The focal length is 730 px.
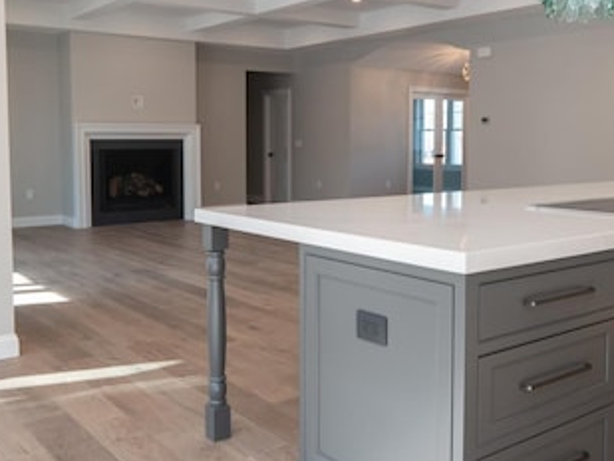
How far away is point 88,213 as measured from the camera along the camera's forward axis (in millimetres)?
9137

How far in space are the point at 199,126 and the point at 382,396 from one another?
8586 mm

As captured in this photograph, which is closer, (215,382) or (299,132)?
(215,382)

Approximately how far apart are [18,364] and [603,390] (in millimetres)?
2854

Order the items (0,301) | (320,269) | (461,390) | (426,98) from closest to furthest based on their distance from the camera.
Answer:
(461,390) < (320,269) < (0,301) < (426,98)

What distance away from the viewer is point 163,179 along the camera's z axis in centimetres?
981

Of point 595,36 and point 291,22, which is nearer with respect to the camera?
point 595,36

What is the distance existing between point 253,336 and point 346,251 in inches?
92.7

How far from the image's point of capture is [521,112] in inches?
315

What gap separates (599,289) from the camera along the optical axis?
1931 mm

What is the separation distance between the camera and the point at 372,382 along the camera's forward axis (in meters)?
1.93

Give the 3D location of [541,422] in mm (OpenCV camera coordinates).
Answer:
(604, 491, 1850)

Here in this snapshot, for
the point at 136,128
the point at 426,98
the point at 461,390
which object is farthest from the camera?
the point at 426,98

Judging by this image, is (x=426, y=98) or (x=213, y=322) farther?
(x=426, y=98)

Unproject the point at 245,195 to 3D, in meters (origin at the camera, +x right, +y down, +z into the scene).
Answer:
(-0.97, -0.56, 11.66)

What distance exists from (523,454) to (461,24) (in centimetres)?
693

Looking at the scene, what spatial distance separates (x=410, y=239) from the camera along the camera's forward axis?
174 cm

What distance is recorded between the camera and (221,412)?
2727 mm

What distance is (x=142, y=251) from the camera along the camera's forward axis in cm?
729

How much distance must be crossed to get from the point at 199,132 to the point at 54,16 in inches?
91.1

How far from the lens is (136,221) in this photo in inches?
376

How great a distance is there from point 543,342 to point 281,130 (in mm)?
10394

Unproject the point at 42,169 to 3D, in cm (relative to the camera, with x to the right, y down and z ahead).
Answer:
(-332, -77, 939)
